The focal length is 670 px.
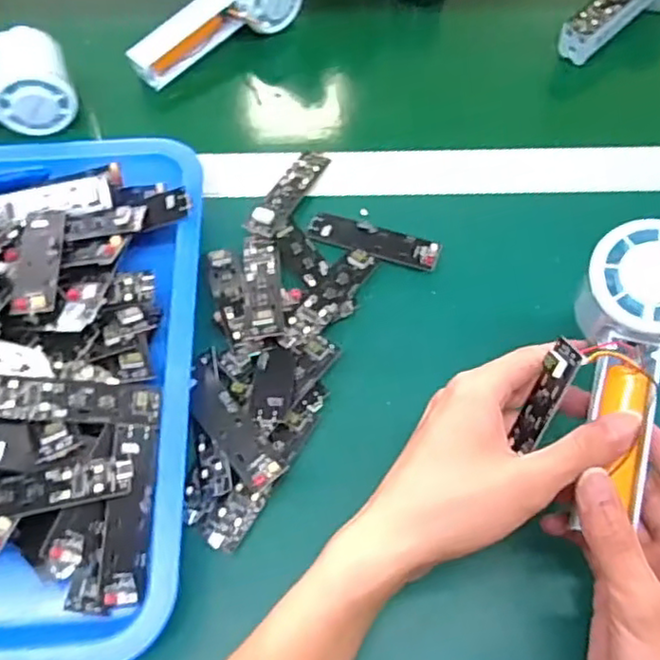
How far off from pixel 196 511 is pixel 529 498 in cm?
18.6

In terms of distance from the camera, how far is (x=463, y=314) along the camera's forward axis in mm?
444

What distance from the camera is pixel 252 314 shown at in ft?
1.354

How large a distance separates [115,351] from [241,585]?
0.504 feet

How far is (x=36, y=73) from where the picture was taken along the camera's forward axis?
51.1 centimetres

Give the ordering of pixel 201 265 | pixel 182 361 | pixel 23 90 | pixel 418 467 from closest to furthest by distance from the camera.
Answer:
pixel 418 467
pixel 182 361
pixel 201 265
pixel 23 90

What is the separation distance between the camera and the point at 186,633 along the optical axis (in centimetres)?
37.0

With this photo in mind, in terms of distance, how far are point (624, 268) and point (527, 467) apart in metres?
0.107

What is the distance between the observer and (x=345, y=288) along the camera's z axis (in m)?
0.436

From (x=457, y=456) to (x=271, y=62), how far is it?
449 millimetres

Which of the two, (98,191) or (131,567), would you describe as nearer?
(131,567)

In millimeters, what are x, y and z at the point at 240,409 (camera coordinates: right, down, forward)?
(-51, 46, 392)

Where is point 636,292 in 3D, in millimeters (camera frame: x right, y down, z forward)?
(145, -18, 308)

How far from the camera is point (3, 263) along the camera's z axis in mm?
429

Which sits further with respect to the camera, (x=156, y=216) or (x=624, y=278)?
(x=156, y=216)

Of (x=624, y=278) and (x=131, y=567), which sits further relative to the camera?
(x=131, y=567)

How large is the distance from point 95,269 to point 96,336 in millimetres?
57

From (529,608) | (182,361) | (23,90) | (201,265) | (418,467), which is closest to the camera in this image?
(418,467)

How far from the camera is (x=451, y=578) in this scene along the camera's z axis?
0.357 m

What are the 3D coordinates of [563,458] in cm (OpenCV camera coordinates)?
(10.4, 5.7, 29.4)

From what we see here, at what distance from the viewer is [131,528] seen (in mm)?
364

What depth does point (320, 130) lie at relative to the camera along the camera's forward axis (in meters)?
1.067

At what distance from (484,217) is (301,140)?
2.161ft
